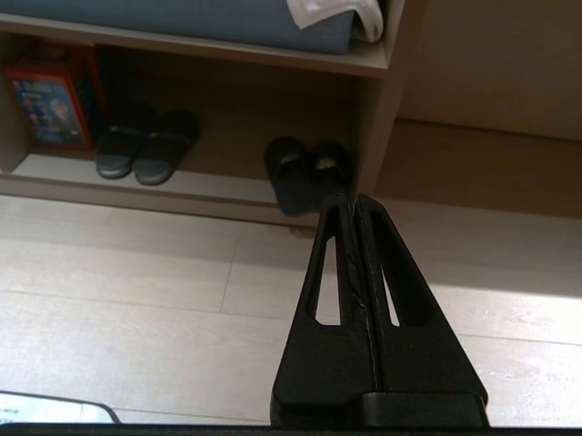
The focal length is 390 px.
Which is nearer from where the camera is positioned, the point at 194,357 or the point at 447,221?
the point at 194,357

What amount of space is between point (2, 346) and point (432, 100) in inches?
49.32

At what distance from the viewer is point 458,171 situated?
1.136 m

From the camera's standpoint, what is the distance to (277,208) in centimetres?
92.1

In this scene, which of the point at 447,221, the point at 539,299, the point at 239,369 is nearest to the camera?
the point at 239,369

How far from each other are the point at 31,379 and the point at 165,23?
0.649 meters

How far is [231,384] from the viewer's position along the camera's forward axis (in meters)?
0.712

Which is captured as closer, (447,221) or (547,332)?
(547,332)

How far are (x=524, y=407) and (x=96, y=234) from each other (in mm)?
965

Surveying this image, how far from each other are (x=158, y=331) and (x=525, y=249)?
891 millimetres

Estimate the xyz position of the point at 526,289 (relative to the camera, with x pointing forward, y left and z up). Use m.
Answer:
(0.882, -0.559, -0.170)

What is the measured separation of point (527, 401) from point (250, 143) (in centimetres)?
85.9

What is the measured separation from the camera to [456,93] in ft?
3.943

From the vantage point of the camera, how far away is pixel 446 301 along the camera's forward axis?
2.789 feet

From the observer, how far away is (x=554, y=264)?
3.064 ft

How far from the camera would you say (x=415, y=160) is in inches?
45.50

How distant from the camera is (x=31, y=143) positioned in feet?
3.213

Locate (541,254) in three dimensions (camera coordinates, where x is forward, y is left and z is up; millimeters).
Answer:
(952, -643, -94)

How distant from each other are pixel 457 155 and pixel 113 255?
996mm

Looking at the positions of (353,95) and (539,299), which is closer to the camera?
(539,299)

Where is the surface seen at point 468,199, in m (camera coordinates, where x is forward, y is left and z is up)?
(1.063, -0.500, 0.053)

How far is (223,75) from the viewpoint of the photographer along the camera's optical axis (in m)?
1.216

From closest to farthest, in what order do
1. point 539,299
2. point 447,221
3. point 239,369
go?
point 239,369, point 539,299, point 447,221
